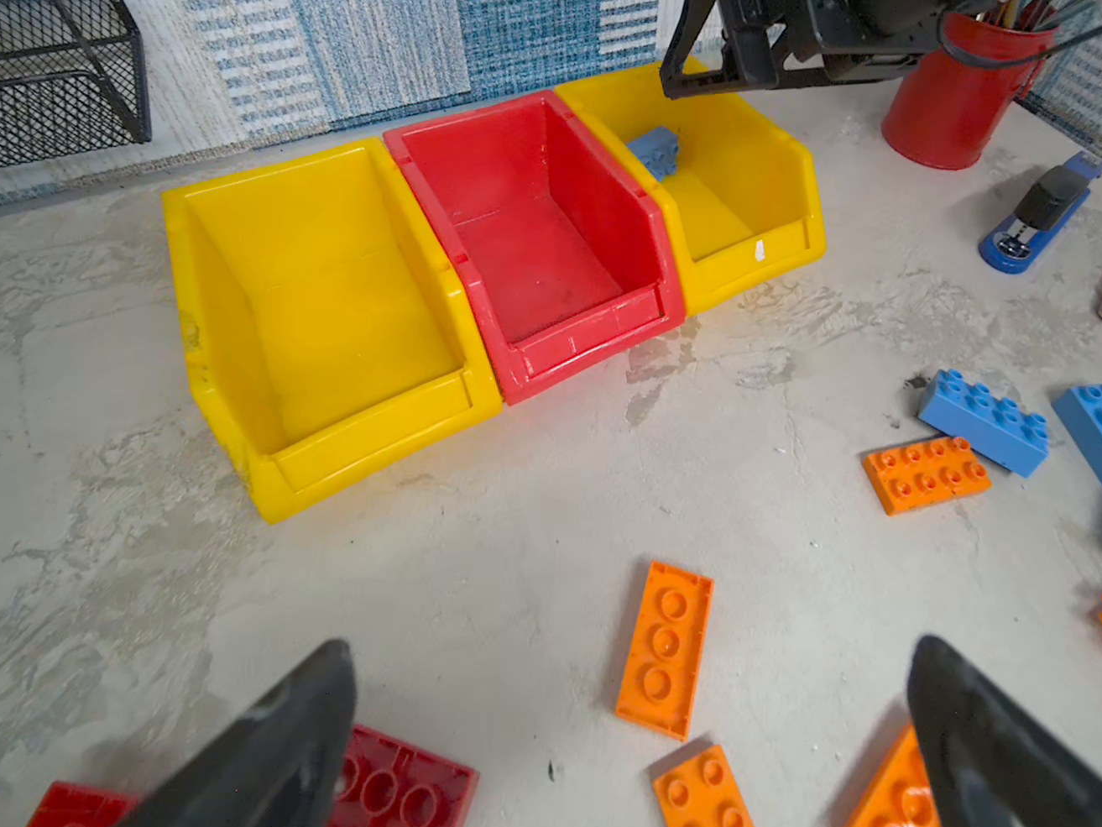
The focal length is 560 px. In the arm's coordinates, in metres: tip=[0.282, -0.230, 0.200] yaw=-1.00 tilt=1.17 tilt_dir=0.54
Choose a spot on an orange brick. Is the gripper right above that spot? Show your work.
Orange brick: at (697, 791)
Where the gripper would land: (594, 775)
Error right in the picture ≈ 0.043 m
Error up in the picture ≈ -0.006 m
Picture right, in the arm's axes = (cos(yaw), sin(yaw)) = (cos(-1.00), sin(-1.00)) = (0.540, -0.841)
Picture up, in the arm's axes = (-sin(yaw), cos(yaw)) = (0.841, 0.540)
Move = error right * picture right + error up * picture up = 0.043 * (0.540, -0.841) + (-0.006) * (0.841, 0.540) = (0.018, -0.039) m
Goal = tip + move = (0.282, -0.230) + (0.018, -0.039) = (0.300, -0.269) m
Length of the move = sqrt(0.018^2 + (-0.039)^2) = 0.043 m
Lined up (within 0.02 m)? 0.043 >= 0.02, so no
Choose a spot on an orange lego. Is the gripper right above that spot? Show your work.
Orange lego: at (670, 630)
Where the gripper would land: (594, 775)
Error right in the picture ≈ 0.033 m
Error up in the picture ≈ 0.050 m
Picture right, in the arm's axes = (cos(yaw), sin(yaw)) = (cos(-1.00), sin(-1.00)) = (0.540, -0.841)
Picture up, in the arm's axes = (-sin(yaw), cos(yaw)) = (0.841, 0.540)
Move = error right * picture right + error up * picture up = 0.033 * (0.540, -0.841) + 0.050 * (0.841, 0.540) = (0.060, -0.001) m
Goal = tip + move = (0.282, -0.230) + (0.060, -0.001) = (0.342, -0.231) m
Length of the move = sqrt(0.060^2 + (-0.001)^2) = 0.060 m
Lined up (within 0.02 m)? 0.060 >= 0.02, so no
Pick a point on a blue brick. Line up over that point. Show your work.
Blue brick: at (1005, 434)
Where the gripper would land: (594, 775)
Error right in the picture ≈ 0.228 m
Error up in the picture ≈ 0.144 m
Picture right, in the arm's axes = (cos(yaw), sin(yaw)) = (cos(-1.00), sin(-1.00)) = (0.540, -0.841)
Picture up, in the arm's axes = (-sin(yaw), cos(yaw)) = (0.841, 0.540)
Move = error right * picture right + error up * picture up = 0.228 * (0.540, -0.841) + 0.144 * (0.841, 0.540) = (0.244, -0.114) m
Goal = tip + move = (0.282, -0.230) + (0.244, -0.114) = (0.526, -0.344) m
Length of the move = sqrt(0.244^2 + (-0.114)^2) = 0.269 m
Lined up to begin with (within 0.02 m)? 0.269 >= 0.02, so no
